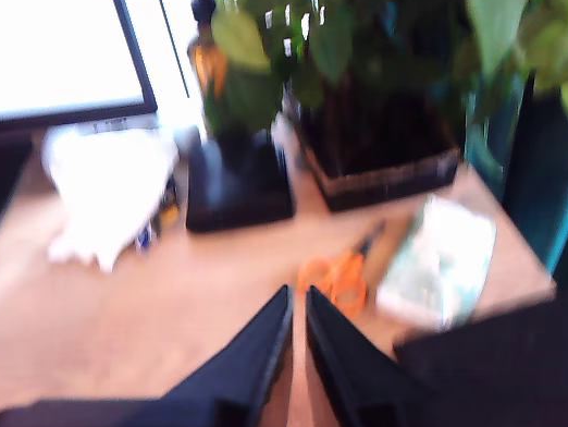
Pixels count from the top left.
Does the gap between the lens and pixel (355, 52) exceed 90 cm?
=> Nope
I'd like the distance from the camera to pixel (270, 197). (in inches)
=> About 17.1 in.
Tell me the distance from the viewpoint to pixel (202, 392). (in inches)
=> Its depth is about 3.2 in.
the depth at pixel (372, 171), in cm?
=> Approximately 41.9 cm.
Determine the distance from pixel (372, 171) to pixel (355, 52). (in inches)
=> 4.2 in
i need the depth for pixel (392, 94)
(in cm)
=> Estimated at 45.8 cm.
